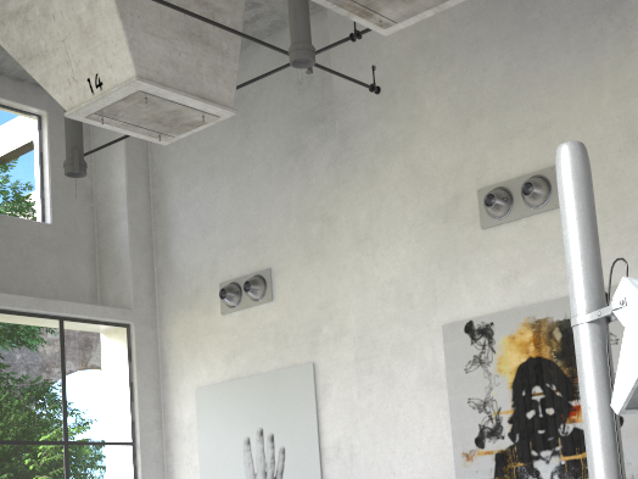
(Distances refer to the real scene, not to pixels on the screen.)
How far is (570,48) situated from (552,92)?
49 cm

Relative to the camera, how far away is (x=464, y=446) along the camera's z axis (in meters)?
11.6

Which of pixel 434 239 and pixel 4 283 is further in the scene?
pixel 4 283

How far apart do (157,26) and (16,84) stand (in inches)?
266

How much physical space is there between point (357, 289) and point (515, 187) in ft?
8.15

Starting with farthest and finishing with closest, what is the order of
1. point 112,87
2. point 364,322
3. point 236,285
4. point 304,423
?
point 236,285, point 304,423, point 364,322, point 112,87

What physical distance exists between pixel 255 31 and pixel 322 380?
501 centimetres

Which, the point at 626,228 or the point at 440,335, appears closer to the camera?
the point at 626,228

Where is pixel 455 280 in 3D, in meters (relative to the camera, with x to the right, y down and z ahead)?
(1.55, 0.46, 12.06)

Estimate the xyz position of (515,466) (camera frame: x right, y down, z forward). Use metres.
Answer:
(2.09, 2.40, 11.08)

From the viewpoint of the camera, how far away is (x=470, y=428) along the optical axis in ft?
37.9

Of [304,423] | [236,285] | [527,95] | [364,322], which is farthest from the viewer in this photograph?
[236,285]

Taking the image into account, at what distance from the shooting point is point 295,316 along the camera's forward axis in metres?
14.4

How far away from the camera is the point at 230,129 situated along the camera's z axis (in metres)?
15.8

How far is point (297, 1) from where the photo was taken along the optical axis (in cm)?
955

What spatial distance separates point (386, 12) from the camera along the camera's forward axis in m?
9.35

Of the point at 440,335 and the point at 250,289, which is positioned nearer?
the point at 440,335

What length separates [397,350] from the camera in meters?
12.5

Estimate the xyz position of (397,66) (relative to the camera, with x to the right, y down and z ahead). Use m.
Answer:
(0.96, -2.06, 13.17)

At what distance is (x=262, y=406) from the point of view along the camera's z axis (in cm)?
1449

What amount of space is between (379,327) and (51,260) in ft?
19.0

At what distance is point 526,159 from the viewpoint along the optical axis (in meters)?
11.7

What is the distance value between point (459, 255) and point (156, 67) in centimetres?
393
